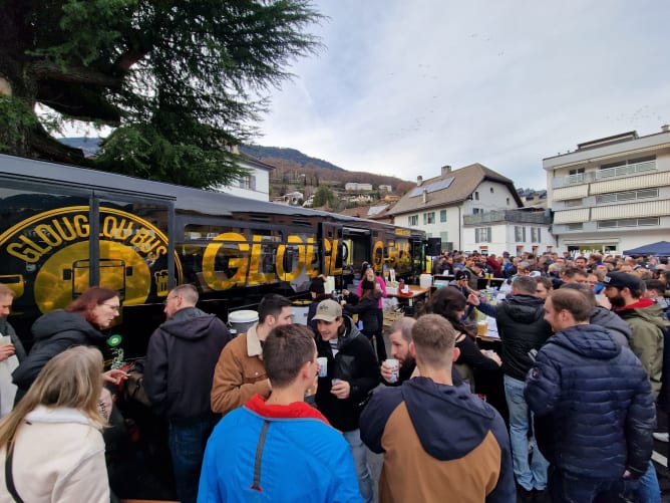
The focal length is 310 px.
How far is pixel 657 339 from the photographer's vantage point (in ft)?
9.52

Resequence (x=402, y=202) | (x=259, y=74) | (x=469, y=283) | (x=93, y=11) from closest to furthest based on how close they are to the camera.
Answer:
(x=93, y=11) < (x=469, y=283) < (x=259, y=74) < (x=402, y=202)

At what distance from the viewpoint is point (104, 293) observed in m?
2.65

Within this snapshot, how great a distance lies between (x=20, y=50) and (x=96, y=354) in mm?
10431

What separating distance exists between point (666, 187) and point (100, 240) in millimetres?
36798

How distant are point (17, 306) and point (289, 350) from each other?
308 cm

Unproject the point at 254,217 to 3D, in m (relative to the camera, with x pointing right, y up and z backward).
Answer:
(-1.43, 0.60, -5.49)

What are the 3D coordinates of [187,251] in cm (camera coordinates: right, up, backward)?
(-206, 0, -433)

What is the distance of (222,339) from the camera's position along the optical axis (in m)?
2.60

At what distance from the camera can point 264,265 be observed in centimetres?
562

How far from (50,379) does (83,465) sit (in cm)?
43

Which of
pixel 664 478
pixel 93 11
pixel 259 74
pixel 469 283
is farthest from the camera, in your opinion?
pixel 259 74

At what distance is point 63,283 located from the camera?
312 cm

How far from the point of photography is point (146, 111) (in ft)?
31.8

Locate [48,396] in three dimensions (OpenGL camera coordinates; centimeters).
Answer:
(-132, -66, -143)

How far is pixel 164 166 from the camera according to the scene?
336 inches

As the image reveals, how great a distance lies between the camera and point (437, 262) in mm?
16828

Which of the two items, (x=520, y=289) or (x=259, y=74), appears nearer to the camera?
(x=520, y=289)

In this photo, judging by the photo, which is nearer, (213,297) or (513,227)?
(213,297)

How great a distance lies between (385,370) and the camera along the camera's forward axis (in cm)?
231

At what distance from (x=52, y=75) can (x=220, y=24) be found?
467 centimetres

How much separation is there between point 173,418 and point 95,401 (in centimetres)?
103

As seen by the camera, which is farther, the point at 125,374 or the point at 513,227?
the point at 513,227
